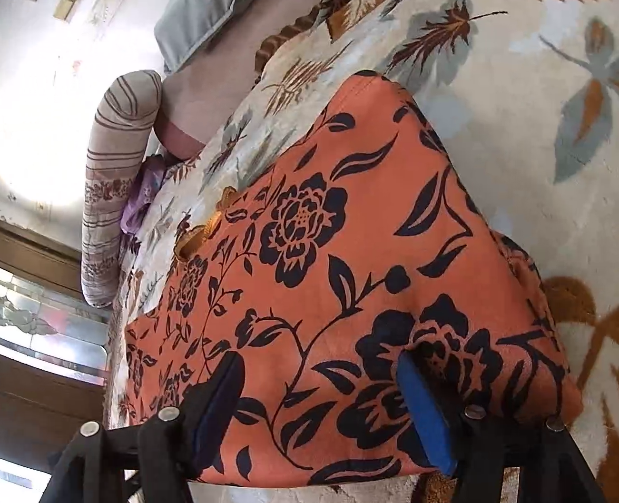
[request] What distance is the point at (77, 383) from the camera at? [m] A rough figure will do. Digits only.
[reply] 0.80
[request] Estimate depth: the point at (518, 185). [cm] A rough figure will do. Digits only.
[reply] 11
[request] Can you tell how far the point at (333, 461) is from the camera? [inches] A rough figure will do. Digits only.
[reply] 4
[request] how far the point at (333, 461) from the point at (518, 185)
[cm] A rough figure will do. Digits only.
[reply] 15
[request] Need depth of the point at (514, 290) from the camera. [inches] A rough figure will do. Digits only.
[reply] 3
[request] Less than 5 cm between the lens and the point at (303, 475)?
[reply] No.
